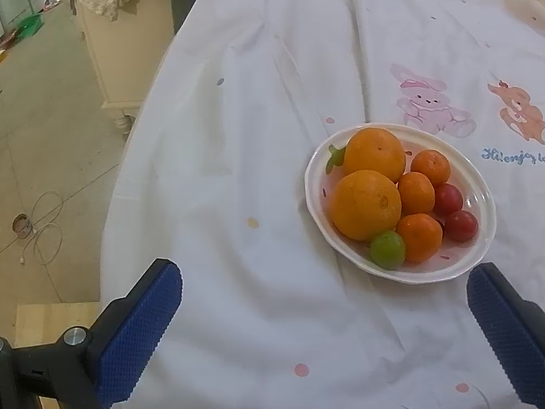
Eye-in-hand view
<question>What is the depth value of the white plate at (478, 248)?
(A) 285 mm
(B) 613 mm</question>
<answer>(A)</answer>
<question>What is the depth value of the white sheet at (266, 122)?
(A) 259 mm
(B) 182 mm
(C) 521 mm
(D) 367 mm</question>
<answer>(D)</answer>
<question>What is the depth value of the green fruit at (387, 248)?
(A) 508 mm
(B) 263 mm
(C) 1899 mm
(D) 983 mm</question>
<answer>(B)</answer>
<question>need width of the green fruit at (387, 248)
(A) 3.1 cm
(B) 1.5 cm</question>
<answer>(A)</answer>
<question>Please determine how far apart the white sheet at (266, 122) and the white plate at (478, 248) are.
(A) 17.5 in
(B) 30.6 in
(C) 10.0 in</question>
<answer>(C)</answer>
